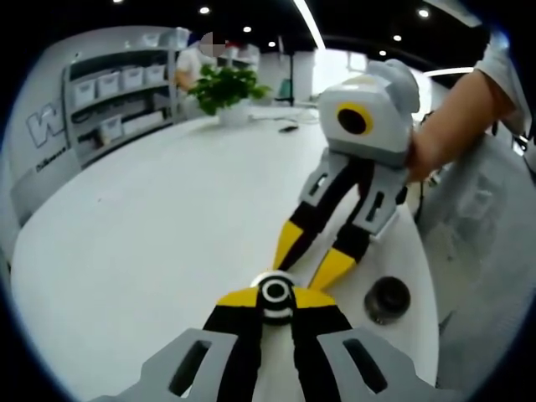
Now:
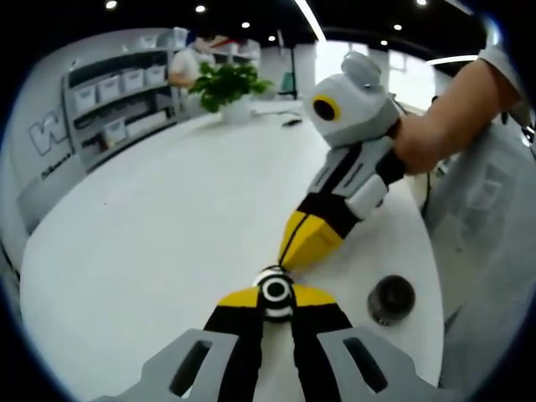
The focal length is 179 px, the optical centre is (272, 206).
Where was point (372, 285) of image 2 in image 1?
[368, 285]
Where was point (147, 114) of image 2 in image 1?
[144, 113]
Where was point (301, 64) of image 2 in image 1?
[300, 71]
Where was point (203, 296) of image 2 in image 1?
[201, 295]
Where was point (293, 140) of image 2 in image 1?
[289, 146]
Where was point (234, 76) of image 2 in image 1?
[234, 80]
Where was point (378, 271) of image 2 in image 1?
[374, 272]
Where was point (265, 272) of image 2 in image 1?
[265, 273]
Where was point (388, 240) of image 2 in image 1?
[383, 244]
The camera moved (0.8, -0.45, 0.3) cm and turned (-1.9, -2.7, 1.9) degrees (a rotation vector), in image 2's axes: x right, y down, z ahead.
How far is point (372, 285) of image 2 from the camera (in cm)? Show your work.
In image 1: (368, 285)
Lens distortion: too large to triangulate
Estimated depth: about 13.3 cm
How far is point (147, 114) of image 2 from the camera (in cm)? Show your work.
In image 1: (144, 113)
Lens distortion: too large to triangulate
Estimated depth: about 196.5 cm
